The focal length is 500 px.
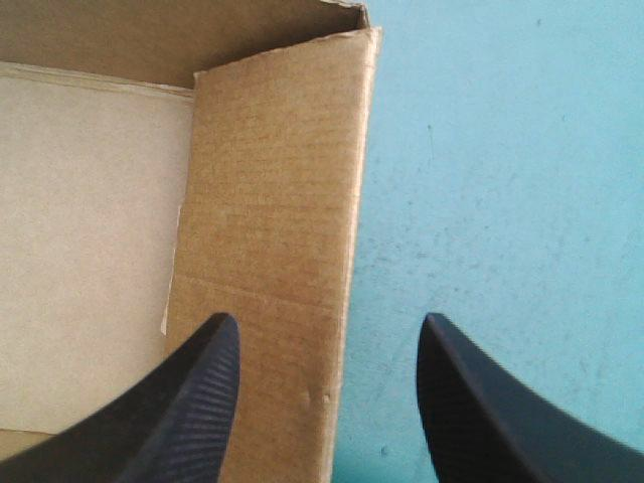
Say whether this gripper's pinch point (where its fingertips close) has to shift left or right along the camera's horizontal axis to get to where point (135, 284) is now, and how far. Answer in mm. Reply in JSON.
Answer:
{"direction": "left", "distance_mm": 90}

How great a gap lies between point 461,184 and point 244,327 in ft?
0.501

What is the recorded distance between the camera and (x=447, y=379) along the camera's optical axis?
9.7 centimetres

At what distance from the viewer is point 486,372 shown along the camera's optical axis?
90 mm

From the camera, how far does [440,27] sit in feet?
0.907

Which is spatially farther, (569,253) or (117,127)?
(569,253)

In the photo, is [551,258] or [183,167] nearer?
[183,167]

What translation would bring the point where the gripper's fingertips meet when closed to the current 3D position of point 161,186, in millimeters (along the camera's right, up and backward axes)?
(-79, 48, -121)

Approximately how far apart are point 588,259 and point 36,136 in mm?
292

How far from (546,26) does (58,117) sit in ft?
0.863

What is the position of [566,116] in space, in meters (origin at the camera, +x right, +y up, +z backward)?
(0.137, 0.057, -0.281)

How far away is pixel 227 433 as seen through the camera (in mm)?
111

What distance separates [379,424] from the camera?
261mm

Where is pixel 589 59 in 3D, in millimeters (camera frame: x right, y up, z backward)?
(152, 90, -284)

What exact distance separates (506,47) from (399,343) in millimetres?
174

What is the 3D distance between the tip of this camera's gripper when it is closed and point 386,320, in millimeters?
148

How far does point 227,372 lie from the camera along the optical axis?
108mm

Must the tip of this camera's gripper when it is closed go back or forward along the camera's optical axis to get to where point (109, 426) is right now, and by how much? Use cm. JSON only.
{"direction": "back", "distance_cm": 4.9}

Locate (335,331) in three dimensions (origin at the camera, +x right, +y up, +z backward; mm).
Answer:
(4, -33, -144)

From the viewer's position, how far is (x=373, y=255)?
10.47 inches

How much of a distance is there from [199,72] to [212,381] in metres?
0.161

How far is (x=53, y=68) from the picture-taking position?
9.41 inches

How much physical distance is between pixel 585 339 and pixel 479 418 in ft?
0.754

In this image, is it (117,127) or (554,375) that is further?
(554,375)

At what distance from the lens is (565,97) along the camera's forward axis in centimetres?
28.1
